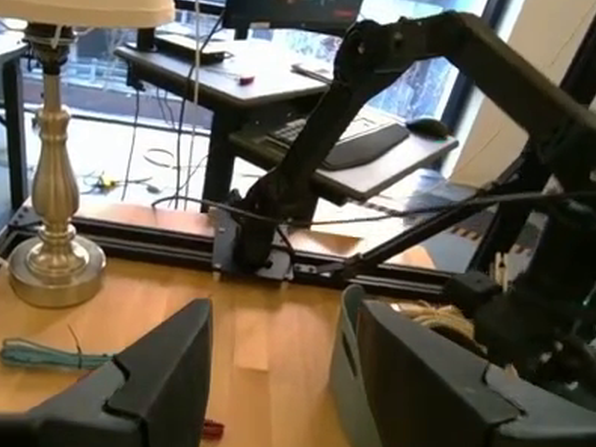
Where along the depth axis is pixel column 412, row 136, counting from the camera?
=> 138 cm
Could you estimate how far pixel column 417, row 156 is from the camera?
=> 126 cm
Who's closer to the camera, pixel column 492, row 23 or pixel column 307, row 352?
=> Pixel column 307, row 352
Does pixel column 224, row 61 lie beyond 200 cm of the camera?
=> Nope
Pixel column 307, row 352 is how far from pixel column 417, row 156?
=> 75 cm
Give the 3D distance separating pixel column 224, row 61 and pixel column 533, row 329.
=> 111 cm
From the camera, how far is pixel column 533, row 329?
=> 45 cm
